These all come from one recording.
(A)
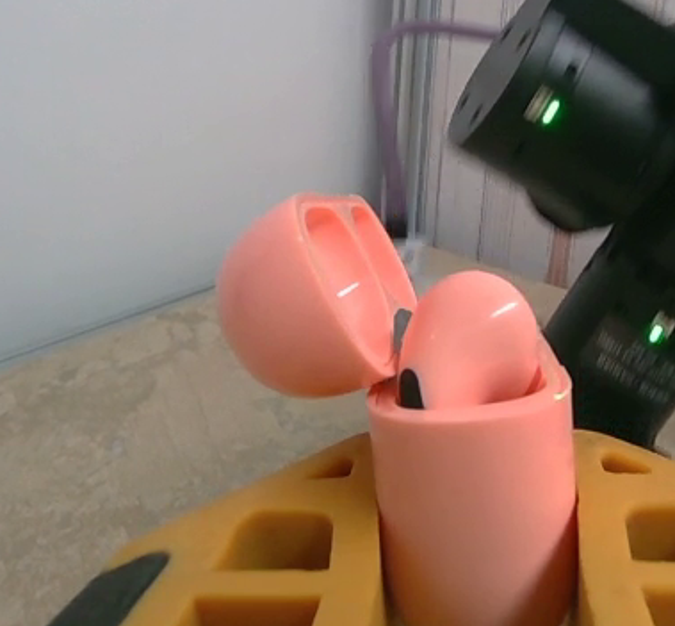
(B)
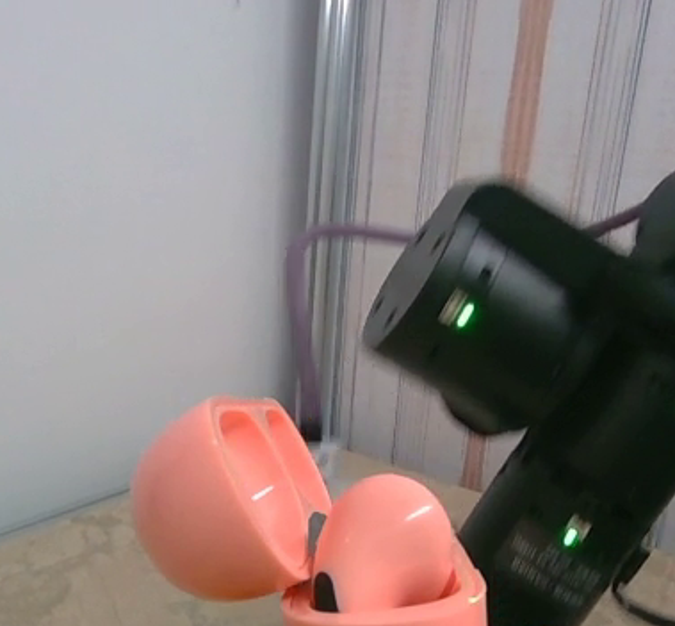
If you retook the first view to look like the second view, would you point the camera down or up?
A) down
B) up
B
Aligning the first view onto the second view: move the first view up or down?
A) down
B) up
A
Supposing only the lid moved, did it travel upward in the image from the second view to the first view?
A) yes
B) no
A
